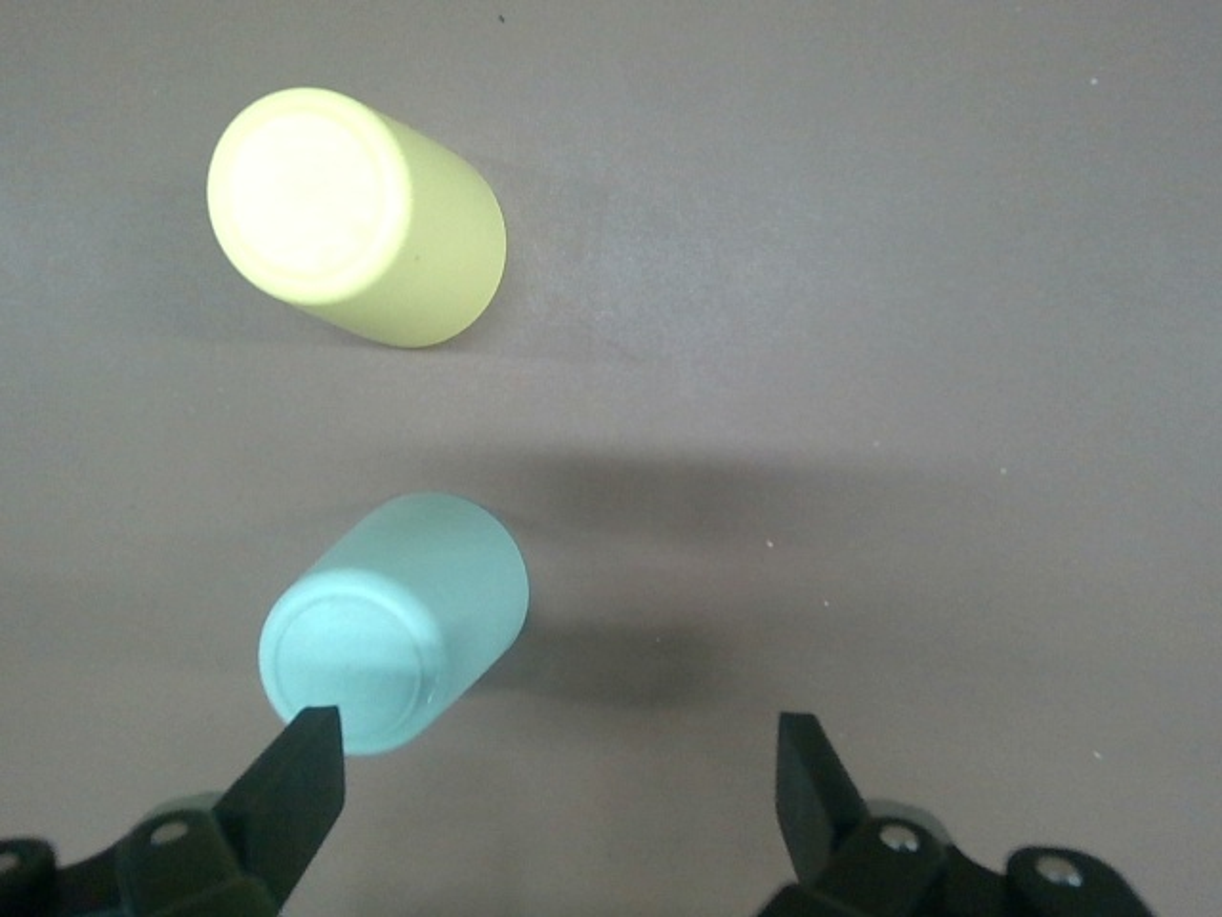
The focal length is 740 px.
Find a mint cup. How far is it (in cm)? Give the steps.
Position in the image: (396, 648)
Edges: (324, 554), (463, 693)
Apparent span = √((463 − 324)² + (693 − 554)²) = 197 px
Actual span ≈ 6.0 cm
Depth = focal length × actual span ÷ apparent span = 740 × 6.0 ÷ 197 = 22.5 cm
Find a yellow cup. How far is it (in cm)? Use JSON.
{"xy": [358, 214], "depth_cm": 19.5}
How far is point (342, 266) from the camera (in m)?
0.197
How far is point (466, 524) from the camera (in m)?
0.268
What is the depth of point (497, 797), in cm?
30.1
